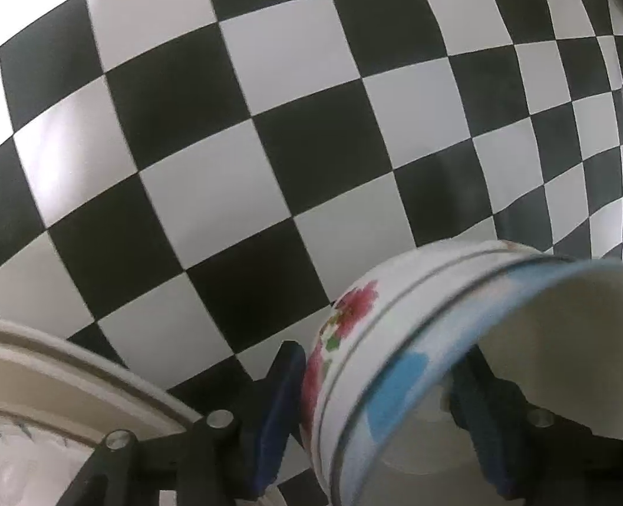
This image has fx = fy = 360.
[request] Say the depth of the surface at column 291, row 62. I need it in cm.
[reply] Its depth is about 11.6 centimeters.
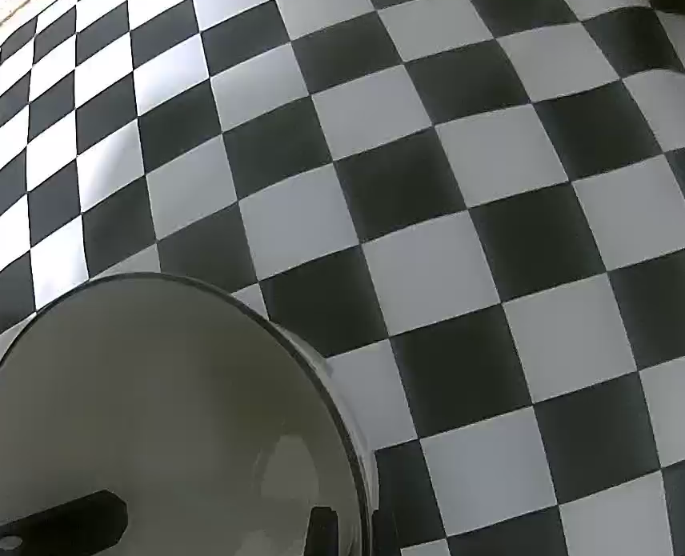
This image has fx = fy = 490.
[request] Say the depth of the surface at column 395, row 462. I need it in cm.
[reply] Its depth is about 16.1 centimeters.
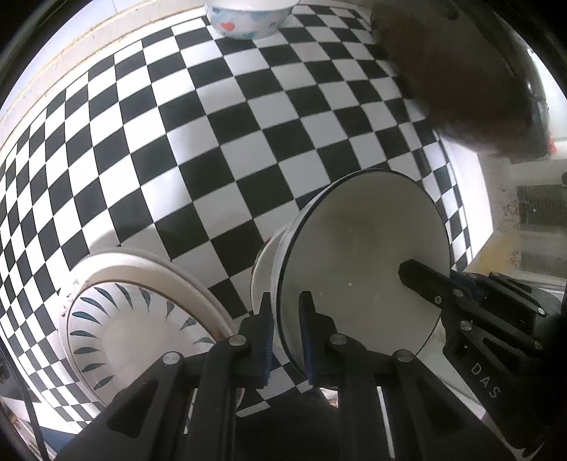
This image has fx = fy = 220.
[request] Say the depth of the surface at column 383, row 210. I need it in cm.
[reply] Its depth is about 12.1 centimeters.
